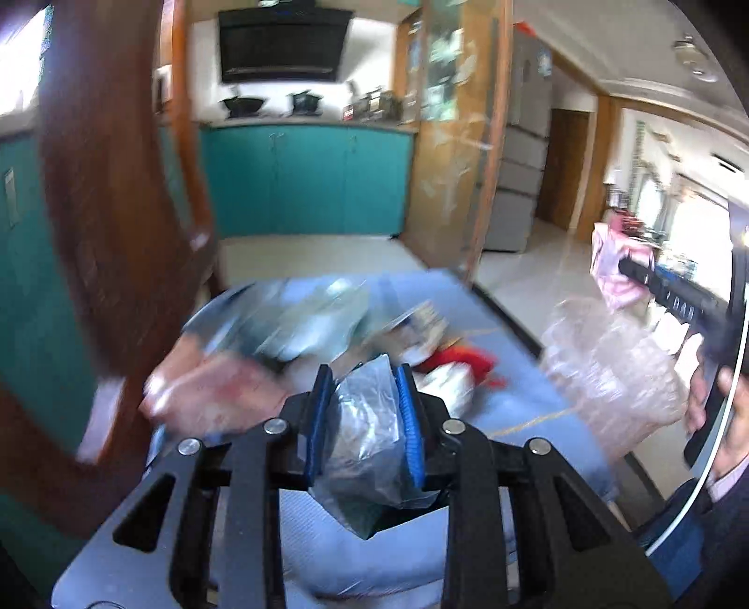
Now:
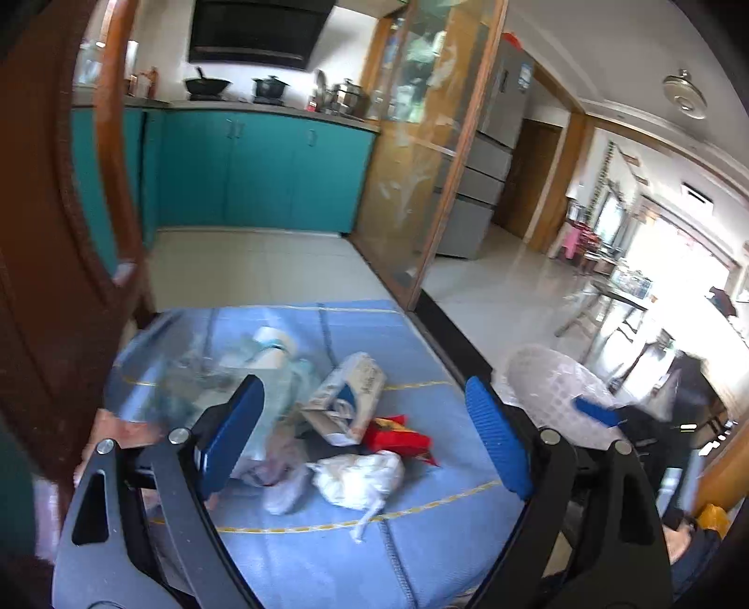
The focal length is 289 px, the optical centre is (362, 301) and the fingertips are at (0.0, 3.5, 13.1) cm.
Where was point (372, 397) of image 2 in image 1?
[439, 330]
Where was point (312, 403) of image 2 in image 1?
[386, 328]
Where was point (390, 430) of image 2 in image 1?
[459, 347]
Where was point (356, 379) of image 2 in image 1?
[423, 315]
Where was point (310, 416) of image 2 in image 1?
[384, 341]
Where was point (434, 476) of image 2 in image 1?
[502, 401]
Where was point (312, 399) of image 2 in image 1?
[385, 326]
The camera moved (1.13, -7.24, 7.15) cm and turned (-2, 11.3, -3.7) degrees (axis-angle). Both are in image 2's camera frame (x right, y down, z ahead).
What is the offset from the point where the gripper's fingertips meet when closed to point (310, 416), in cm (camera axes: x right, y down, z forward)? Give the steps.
In image 1: (384, 341)
Lens distortion: too large to triangulate
Depth ≈ 21.7 cm
Right of the camera ≈ -4.2 cm
Down from the camera ≈ 9.3 cm
Offset = (right, down, depth) - fingertips = (-4.2, 9.3, 21.7) - (0.0, 3.5, 13.1) = (-4.2, 5.8, 8.6) cm
Between the fingers? no
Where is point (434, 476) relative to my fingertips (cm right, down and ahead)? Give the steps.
In image 1: (502, 401)
Lens distortion: too large to triangulate
Depth ≈ 24.3 cm
Right of the camera ≈ 7.1 cm
Down from the camera ≈ 17.5 cm
Offset = (right, down, depth) - fingertips = (7.1, 17.5, 24.3) - (0.0, 3.5, 13.1) = (7.1, 14.0, 11.2) cm
Between the fingers? no
